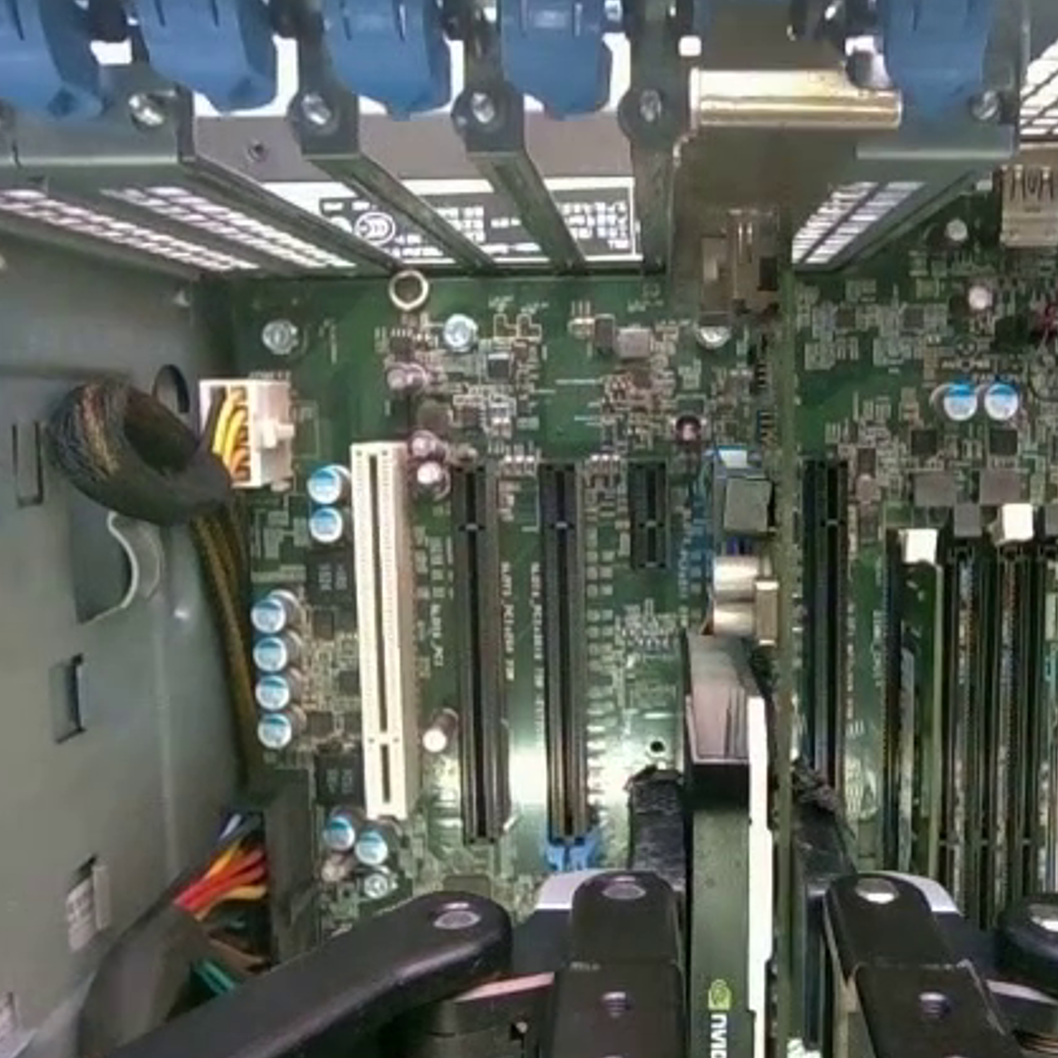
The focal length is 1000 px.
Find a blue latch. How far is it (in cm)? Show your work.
Location: (383, 44)
Edge pixels: (329, 55), (444, 37)
Apparent size = √((444 - 329)² + (55 - 37)²) = 116 px
Real size ≈ 1.3 cm
Depth = focal length × real size / apparent size = 1000 × 1.3 / 116 = 11.2 cm
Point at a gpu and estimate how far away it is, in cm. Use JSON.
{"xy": [727, 737], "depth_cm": 13.2}
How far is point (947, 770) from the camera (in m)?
0.240
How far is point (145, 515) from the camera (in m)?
0.176
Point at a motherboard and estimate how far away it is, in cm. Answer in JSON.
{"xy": [553, 385], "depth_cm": 23.2}
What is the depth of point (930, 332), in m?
0.232
